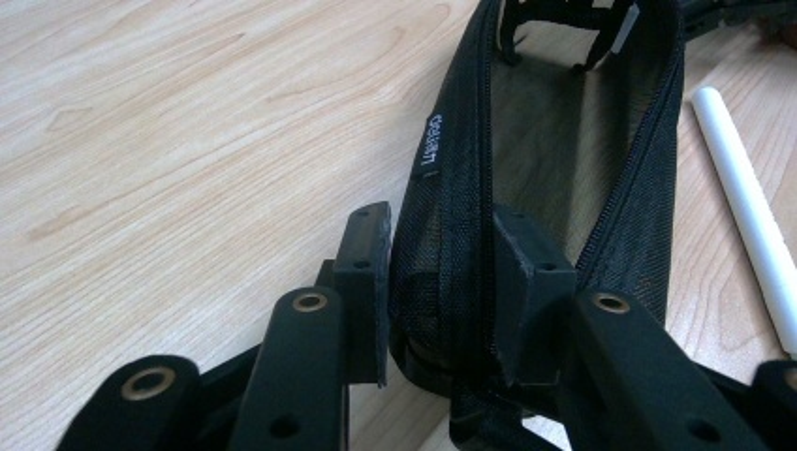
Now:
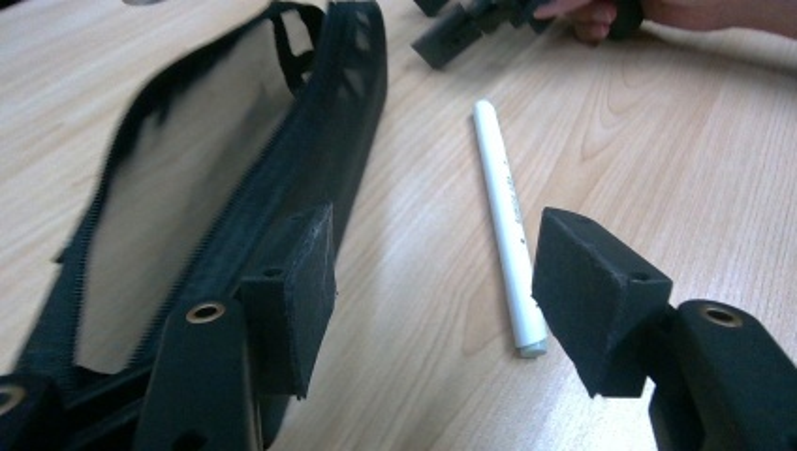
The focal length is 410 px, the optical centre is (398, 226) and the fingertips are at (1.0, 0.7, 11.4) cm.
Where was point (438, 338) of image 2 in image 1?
[693, 327]
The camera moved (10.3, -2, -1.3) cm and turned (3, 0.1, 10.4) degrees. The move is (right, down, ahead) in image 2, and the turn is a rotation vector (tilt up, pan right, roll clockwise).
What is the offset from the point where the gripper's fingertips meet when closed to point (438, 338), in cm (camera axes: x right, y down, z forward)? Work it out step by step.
Same point in image 1: (693, 327)
Lens distortion: small
Without the rotation = (693, 327) rotated by (-3, -0.1, -10.4) degrees = (711, 294)
Parallax in x = 711 - 438 = 273 px
Pixels from centre = 711 - 398 = 313 px
Depth = (focal length * move right - pixels from centre * move ahead) / parallax = (410 * 10.3 - 313 * (-1.3)) / 273 = (4223 - (-406.9)) / 273 = 4629.9 / 273 = 17.0 cm
Right of the camera = (x - centre x) * depth / focal length = (438 - 398) * 17.0 / 410 = 1.7 cm
Down from the camera = (y - centre y) * depth / focal length = (338 - 226) * 17.0 / 410 = 4.6 cm
Offset = (right, down, depth) - fingertips = (1.7, 4.6, 17.0) - (1.0, 0.7, 11.4) = (0.7, 3.9, 5.6) cm
Between the fingers? no
